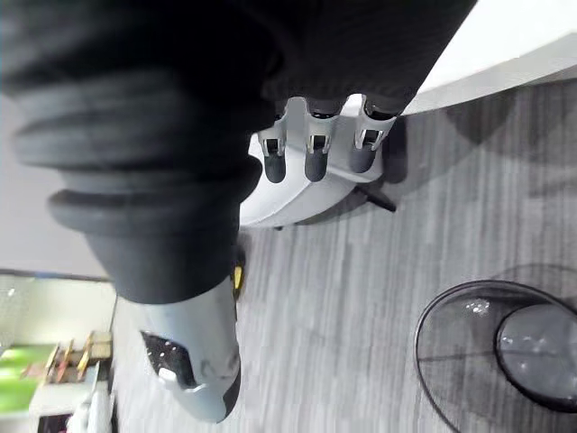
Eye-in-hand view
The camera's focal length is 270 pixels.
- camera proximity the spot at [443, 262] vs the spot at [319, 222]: The spot at [443, 262].
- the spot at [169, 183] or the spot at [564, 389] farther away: The spot at [564, 389].
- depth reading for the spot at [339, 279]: 36.3 in.
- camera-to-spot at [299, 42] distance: 2.0 in.
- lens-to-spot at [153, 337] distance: 2.4 in.
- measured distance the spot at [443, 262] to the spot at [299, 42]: 28.2 in.
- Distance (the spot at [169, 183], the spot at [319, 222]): 40.8 in.
